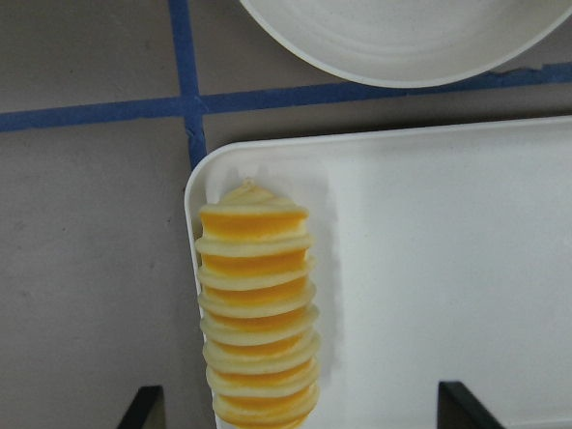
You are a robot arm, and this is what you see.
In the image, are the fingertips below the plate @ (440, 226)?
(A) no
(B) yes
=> (B) yes
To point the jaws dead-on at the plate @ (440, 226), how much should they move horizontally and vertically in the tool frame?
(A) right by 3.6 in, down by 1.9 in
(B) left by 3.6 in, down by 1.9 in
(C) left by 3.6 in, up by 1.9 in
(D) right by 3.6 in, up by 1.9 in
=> (D) right by 3.6 in, up by 1.9 in
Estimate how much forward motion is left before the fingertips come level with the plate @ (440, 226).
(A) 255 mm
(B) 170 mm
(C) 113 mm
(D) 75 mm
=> (C) 113 mm
